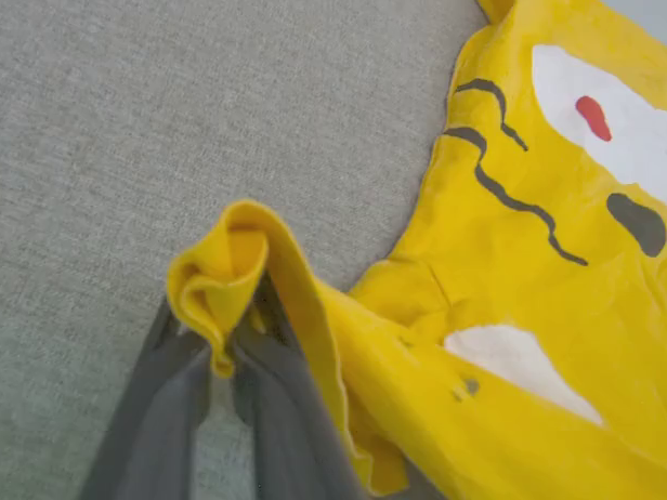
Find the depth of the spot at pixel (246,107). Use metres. Roughly 0.178 metres.
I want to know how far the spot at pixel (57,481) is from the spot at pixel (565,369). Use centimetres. My estimate is 15.9 centimetres.
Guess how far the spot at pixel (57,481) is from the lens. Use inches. The depth is 4.2 inches.
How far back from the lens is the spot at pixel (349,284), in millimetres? Maybe 168 millimetres.
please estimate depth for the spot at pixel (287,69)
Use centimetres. The camera is 19.7 centimetres from the spot at pixel (287,69).
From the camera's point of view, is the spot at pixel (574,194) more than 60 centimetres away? nope
